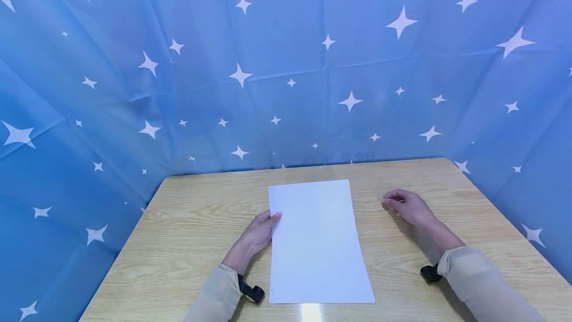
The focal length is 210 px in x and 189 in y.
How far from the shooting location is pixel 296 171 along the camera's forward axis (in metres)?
0.737

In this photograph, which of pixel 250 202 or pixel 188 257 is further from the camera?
pixel 250 202

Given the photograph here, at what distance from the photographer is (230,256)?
450mm

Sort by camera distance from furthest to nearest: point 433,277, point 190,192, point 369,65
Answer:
point 190,192 > point 369,65 > point 433,277

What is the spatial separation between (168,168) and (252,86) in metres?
0.441

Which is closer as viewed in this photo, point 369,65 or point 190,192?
point 369,65

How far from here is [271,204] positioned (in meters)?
0.547

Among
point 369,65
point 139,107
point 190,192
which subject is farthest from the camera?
point 190,192

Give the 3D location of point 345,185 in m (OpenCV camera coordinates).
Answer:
(0.166, 0.070, 0.532)

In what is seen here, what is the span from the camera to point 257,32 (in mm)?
455

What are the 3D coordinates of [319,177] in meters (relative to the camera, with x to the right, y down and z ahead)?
(0.130, 0.060, 0.687)

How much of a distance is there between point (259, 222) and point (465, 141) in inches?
25.78

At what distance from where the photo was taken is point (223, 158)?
71.9 cm

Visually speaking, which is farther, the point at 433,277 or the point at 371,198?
the point at 371,198

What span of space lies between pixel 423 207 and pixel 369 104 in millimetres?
321

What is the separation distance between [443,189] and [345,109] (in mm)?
380

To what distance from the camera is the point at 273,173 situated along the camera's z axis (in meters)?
0.739

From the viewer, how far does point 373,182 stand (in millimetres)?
638

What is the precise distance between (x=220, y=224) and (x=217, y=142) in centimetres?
27.8

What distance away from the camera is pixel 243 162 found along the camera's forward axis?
0.740 m

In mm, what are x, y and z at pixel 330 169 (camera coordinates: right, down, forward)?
(171, 31, 719)

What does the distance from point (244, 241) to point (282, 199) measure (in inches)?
5.69

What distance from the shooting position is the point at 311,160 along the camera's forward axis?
72.4cm
